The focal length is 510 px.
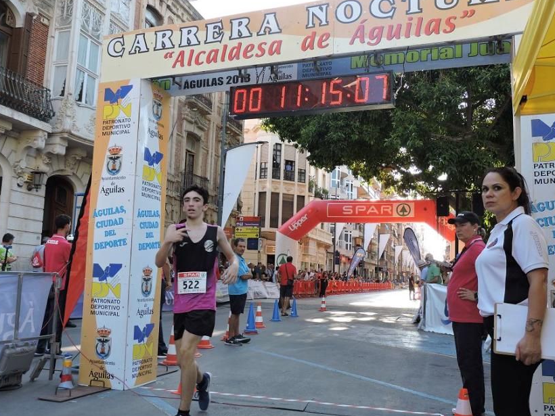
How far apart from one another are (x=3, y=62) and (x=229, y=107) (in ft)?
39.4

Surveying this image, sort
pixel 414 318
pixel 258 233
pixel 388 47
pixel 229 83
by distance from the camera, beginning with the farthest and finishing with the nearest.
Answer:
pixel 258 233 > pixel 414 318 > pixel 229 83 > pixel 388 47

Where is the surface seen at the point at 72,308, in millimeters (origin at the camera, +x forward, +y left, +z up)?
(6790, 2727, -1330)

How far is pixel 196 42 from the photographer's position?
617 centimetres

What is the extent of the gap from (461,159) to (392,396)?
968 cm

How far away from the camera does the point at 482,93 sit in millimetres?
13548

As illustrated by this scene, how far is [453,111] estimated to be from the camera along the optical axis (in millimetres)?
13856

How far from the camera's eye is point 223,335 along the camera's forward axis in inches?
418

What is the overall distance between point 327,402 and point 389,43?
3.83 meters

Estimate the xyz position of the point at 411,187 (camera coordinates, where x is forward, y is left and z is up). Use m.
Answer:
(20.40, -5.31, 0.83)

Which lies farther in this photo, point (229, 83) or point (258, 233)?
point (258, 233)

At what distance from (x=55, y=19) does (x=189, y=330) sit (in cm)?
1556

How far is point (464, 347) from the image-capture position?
4.83 meters

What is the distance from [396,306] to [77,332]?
1754cm

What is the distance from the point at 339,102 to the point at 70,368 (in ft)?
13.7

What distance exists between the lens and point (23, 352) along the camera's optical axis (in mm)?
5706

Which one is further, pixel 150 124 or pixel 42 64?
pixel 42 64

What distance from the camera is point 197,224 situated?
473cm

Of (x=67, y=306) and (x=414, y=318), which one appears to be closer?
(x=67, y=306)

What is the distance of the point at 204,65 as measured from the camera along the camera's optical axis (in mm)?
6095

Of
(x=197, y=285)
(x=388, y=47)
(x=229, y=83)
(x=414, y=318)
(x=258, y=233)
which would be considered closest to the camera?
(x=197, y=285)

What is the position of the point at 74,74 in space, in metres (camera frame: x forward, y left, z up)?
(16.39, 6.44, 4.26)

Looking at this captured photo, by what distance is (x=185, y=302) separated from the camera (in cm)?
453
